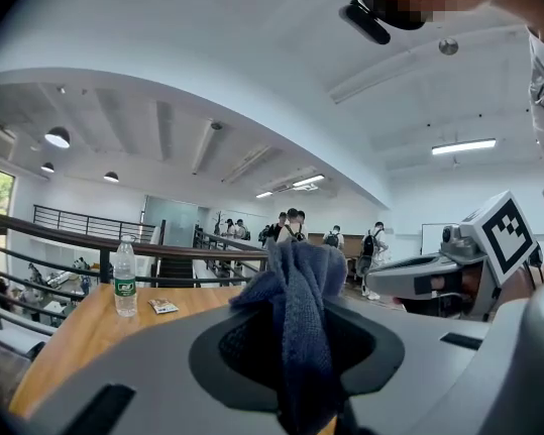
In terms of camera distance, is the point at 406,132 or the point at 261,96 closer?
the point at 261,96

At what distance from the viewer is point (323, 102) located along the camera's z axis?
1.869 metres

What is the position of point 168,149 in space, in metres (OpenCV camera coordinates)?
(-3.382, -2.174, 4.300)

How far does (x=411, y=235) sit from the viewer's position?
2.762 m

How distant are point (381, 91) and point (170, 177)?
6.186 m

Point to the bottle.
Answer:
(123, 279)

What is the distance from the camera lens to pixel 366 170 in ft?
8.243

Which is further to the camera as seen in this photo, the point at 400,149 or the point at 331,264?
the point at 400,149

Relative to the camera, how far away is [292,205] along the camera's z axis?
19.624 ft

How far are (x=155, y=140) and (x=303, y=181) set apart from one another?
4.417 m

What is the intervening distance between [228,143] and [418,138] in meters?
4.586

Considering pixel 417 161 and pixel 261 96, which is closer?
pixel 261 96

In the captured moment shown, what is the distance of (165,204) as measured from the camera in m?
5.024

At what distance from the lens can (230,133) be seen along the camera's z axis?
352.6 cm

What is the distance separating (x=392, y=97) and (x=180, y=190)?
6288 millimetres

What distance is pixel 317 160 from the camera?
1.757 meters

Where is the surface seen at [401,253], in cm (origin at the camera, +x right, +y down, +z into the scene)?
(313.7, 88.5, 291.0)

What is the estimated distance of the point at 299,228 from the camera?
90.29 inches
